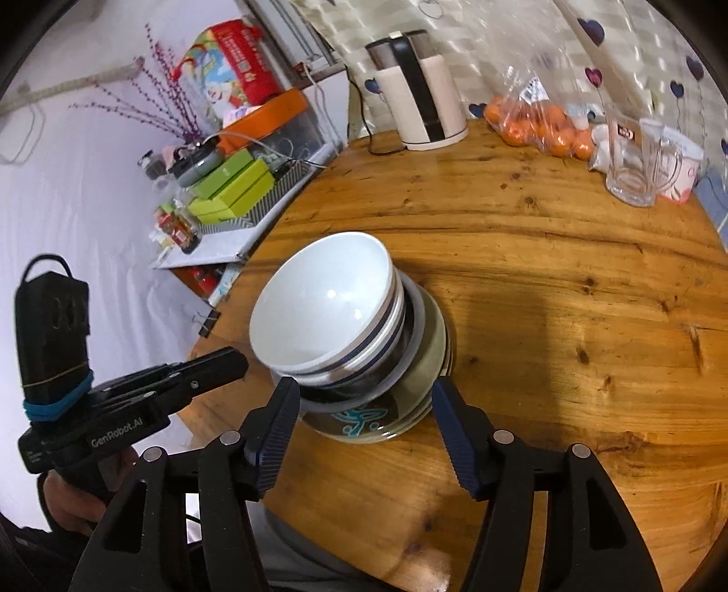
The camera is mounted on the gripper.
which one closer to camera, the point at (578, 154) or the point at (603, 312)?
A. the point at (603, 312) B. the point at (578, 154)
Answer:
A
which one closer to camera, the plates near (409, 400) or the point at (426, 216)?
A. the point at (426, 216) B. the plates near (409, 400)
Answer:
B
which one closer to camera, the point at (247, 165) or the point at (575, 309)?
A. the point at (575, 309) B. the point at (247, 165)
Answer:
A
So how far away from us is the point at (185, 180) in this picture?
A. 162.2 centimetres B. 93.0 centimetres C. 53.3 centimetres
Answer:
C
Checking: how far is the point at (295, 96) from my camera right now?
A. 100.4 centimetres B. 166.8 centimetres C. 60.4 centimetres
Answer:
C
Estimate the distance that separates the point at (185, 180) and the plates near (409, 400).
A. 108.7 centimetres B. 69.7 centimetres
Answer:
B
